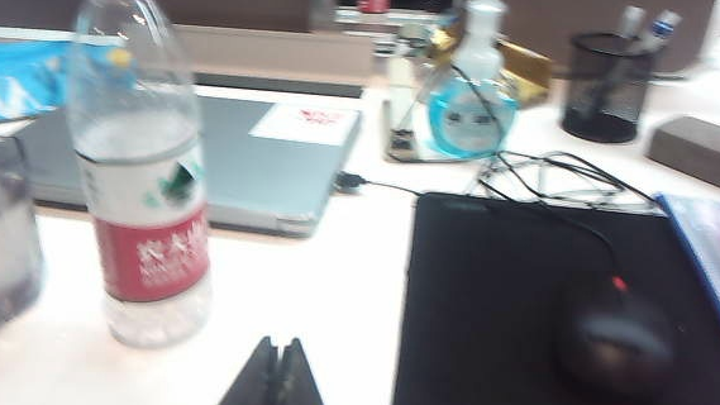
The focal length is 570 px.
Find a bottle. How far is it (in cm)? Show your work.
Location: (133, 120)
Edges: (76, 151), (200, 131)
Size in pixels = sqrt((200 - 76)**2 + (151 - 131)**2) = 126 px
Physical size ~ 6.1 cm
Depth = focal length * physical size / size in pixels = 570 * 6.1 / 126 = 27.6 cm
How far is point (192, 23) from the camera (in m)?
0.86
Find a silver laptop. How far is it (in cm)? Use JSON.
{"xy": [273, 155], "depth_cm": 52.2}
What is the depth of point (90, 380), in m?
0.32
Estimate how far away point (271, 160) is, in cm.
51.4
